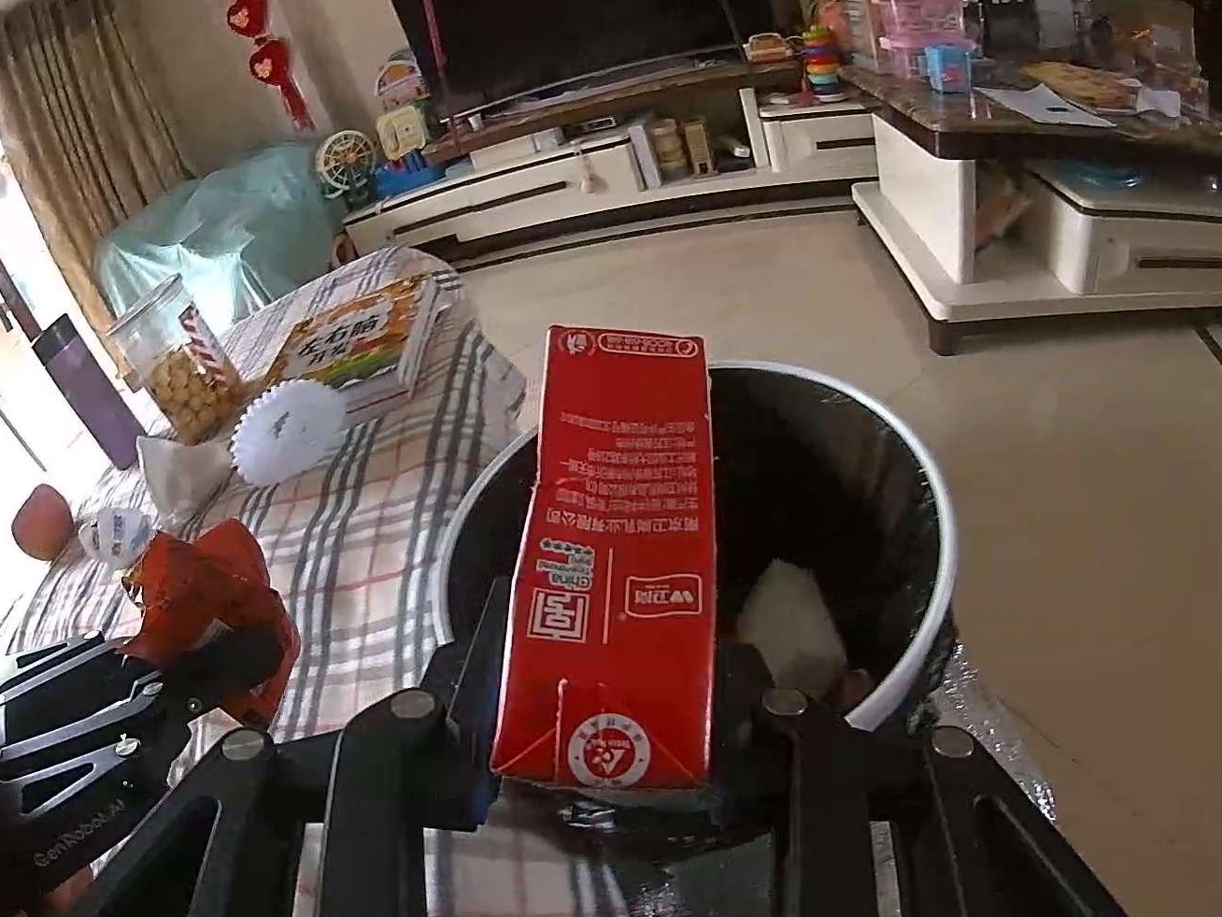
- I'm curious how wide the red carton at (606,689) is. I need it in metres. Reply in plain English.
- roughly 0.030 m
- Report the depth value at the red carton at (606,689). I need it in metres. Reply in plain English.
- 0.075 m, roughly.
